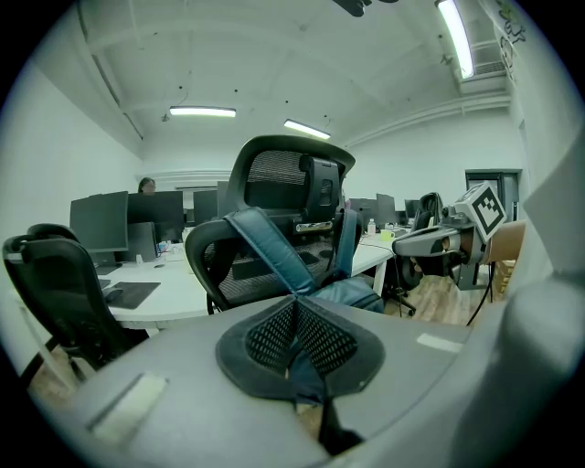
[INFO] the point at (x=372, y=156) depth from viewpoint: 2.948 metres
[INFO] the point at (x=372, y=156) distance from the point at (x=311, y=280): 3.871 metres
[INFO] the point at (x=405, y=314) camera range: 1.042 metres
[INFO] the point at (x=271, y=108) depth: 2.198 metres
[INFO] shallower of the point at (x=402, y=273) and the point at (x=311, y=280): The point at (x=311, y=280)
